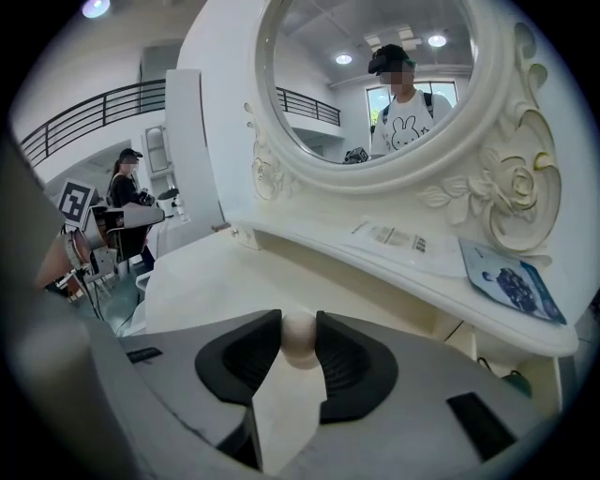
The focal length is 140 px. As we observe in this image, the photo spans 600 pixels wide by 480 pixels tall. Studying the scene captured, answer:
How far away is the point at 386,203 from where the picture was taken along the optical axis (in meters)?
0.20

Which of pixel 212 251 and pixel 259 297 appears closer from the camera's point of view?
pixel 259 297

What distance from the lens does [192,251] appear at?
406mm

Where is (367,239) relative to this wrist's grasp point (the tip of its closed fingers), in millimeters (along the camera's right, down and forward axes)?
(93, -52, 64)

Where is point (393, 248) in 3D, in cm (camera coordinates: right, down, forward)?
(10.8, 1.1, 14.6)

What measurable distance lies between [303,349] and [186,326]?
0.21 m

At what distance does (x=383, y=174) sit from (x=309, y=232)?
0.14 meters

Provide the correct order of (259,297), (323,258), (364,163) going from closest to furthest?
(364,163) → (259,297) → (323,258)

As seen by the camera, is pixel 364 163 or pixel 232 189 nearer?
pixel 364 163

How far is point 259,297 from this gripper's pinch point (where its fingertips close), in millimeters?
141

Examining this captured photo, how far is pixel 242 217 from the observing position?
0.34 meters

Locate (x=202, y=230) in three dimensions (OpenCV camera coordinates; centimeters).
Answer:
(-72.4, -6.7, 94.5)

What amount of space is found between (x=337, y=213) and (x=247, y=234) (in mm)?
228

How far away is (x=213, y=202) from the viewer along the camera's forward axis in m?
0.95

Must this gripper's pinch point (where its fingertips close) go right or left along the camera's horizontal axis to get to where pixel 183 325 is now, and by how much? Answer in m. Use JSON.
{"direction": "left", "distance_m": 0.181}

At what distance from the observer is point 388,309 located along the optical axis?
0.17m

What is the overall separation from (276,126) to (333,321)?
1.289ft

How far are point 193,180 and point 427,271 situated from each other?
119.0 centimetres

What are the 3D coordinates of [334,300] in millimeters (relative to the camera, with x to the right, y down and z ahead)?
(54, 95, 205)

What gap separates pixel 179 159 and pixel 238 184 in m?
0.60

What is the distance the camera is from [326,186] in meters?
0.25

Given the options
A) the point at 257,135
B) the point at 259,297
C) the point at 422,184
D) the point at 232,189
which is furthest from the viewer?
the point at 232,189

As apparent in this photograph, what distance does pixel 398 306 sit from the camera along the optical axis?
0.566 ft

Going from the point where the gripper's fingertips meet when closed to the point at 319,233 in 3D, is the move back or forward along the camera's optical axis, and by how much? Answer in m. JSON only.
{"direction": "forward", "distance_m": 0.098}

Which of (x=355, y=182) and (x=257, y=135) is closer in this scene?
(x=355, y=182)

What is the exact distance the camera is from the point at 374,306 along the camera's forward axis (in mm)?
183

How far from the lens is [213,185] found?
0.91m
